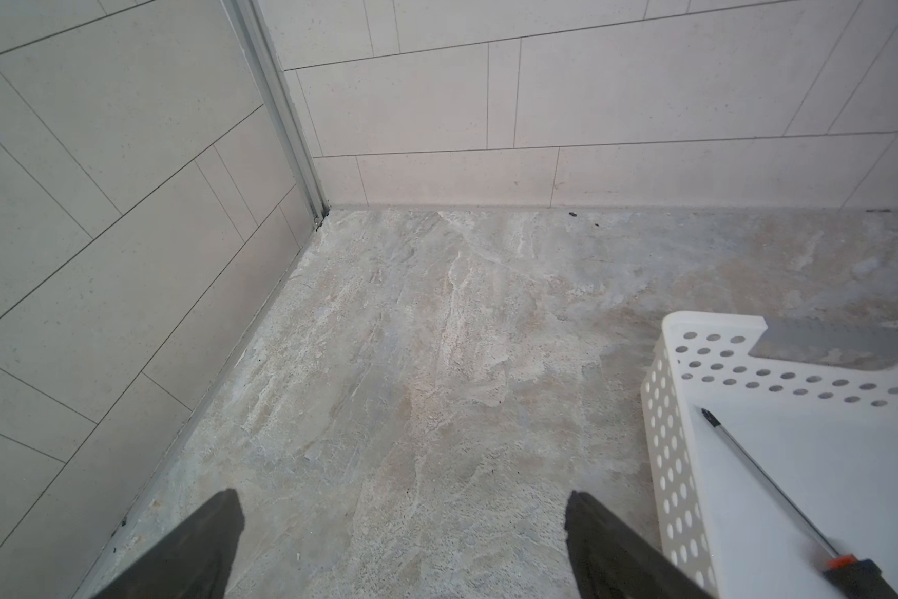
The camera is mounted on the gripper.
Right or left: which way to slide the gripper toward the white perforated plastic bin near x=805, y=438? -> Right
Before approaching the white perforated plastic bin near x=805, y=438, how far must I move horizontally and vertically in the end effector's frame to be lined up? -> 12.0 in right, 4.7 in down
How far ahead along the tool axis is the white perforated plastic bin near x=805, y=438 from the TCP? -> Roughly 5.0 in
